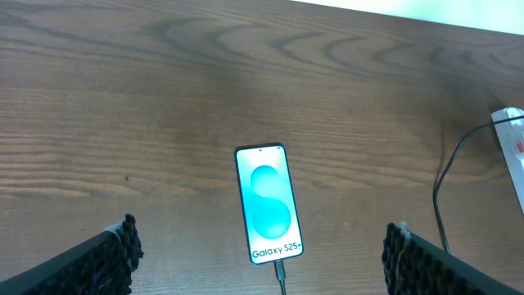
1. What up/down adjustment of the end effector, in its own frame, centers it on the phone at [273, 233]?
19.1 cm down
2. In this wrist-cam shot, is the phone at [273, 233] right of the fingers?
yes
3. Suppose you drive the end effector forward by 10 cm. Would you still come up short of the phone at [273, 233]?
yes
